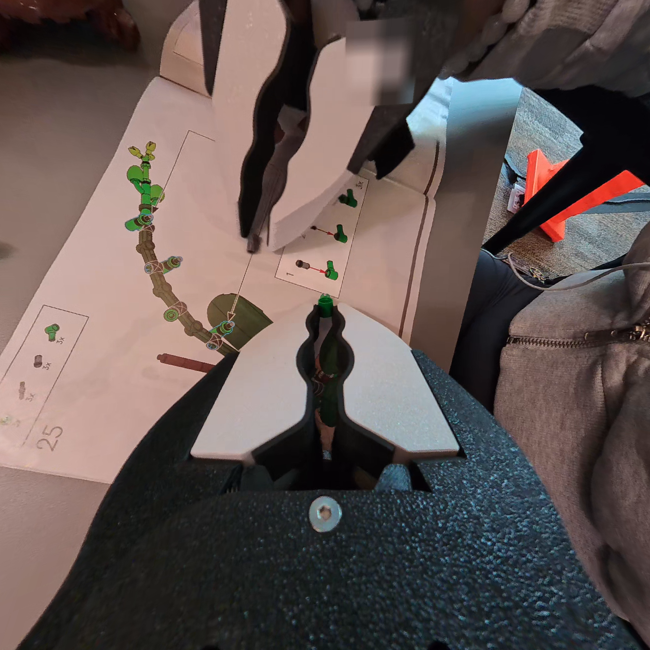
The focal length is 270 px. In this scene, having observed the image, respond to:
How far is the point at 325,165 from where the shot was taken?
114 millimetres

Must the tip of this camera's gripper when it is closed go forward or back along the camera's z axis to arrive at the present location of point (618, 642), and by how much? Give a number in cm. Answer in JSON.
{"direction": "back", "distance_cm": 10.5}

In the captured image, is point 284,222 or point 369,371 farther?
point 284,222

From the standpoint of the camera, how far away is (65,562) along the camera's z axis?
4.10 inches

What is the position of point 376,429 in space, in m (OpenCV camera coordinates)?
(0.013, 0.026, 0.069)

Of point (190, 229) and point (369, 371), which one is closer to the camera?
point (369, 371)

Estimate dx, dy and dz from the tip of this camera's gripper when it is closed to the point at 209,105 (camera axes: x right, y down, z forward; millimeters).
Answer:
(-66, -117, 13)

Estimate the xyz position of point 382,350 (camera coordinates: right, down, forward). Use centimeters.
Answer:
(2.0, 0.9, 9.5)

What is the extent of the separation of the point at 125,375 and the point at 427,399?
0.13 metres

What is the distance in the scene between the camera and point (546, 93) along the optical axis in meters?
0.27

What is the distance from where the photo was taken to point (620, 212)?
1409 millimetres

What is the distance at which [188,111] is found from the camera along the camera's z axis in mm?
153

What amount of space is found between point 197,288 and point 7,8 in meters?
0.14

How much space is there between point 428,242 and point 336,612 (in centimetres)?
18.1

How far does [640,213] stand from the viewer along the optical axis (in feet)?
4.75

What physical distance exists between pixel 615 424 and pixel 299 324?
18.9cm

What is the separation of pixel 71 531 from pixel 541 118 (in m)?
2.07

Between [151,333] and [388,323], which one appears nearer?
[151,333]

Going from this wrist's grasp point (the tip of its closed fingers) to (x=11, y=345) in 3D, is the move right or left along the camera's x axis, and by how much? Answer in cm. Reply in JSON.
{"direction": "left", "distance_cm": 13.0}

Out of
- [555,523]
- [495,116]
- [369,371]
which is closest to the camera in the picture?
[555,523]

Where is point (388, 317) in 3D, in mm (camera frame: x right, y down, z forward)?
(37, -5, 161)

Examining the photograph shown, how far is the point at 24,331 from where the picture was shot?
0.377ft

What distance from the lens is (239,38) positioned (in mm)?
103

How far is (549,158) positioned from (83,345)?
74.15 inches

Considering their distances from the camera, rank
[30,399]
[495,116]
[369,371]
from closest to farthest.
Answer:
[369,371], [30,399], [495,116]

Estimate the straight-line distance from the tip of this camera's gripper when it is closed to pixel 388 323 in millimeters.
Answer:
41

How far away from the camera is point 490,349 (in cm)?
26.5
